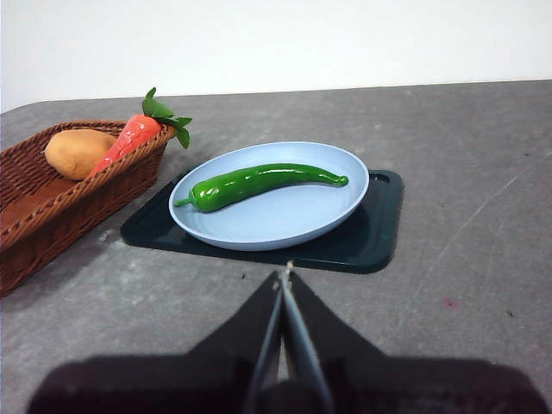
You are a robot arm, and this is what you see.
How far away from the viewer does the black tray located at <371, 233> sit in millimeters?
343
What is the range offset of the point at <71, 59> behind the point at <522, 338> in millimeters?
585
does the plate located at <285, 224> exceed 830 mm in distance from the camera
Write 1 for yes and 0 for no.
0
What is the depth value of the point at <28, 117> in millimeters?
816
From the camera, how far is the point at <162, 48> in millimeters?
765
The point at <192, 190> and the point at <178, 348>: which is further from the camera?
point at <192, 190>
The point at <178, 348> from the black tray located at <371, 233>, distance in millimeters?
183
